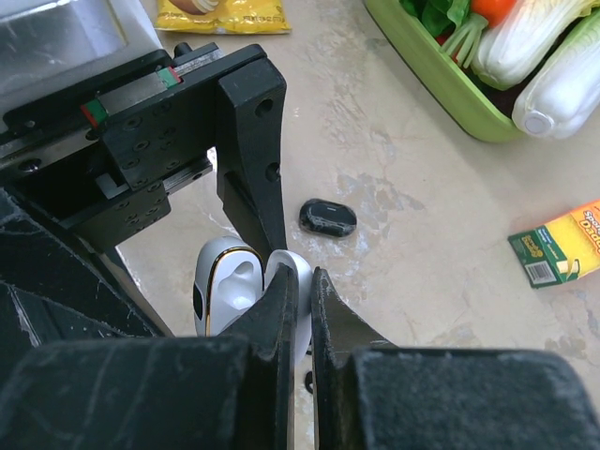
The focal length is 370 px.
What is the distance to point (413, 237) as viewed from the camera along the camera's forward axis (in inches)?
17.85

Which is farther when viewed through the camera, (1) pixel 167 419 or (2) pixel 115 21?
(2) pixel 115 21

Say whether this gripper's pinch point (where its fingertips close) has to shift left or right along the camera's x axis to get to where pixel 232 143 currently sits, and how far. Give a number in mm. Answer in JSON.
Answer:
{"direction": "left", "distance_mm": 26}

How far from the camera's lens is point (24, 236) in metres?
0.10

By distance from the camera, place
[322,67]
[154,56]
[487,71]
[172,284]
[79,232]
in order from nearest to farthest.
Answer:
[154,56], [79,232], [172,284], [487,71], [322,67]

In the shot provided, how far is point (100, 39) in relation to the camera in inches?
3.72

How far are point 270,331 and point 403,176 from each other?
0.42 meters

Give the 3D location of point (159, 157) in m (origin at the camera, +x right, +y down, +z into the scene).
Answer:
(-0.056, -0.028, 0.140)

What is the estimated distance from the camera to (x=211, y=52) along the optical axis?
4.84 inches

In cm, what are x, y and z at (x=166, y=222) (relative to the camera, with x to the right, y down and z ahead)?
(-15.7, -0.9, 41.0)

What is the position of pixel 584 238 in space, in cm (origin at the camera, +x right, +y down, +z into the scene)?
(33.3, 1.0, 43.8)

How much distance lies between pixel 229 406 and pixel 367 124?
481 mm

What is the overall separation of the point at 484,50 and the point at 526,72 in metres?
0.06

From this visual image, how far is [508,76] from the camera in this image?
0.42 m

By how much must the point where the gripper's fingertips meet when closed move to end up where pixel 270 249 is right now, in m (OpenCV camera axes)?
(-0.016, -0.009, 0.021)

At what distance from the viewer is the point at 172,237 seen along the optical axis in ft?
1.33

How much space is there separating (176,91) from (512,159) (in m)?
0.51

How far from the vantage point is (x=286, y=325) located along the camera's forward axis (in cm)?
8.7

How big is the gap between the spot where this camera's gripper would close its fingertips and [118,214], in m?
0.08

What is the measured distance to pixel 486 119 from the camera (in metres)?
0.44

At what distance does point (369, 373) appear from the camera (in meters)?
0.03

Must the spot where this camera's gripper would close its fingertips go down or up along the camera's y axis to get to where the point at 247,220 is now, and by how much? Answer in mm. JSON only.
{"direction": "up", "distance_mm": 22}

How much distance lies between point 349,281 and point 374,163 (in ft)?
0.51

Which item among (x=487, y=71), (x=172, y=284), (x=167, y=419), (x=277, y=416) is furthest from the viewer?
(x=487, y=71)

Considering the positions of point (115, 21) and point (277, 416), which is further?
point (115, 21)

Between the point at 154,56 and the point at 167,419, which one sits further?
the point at 154,56

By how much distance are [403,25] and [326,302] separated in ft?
1.54
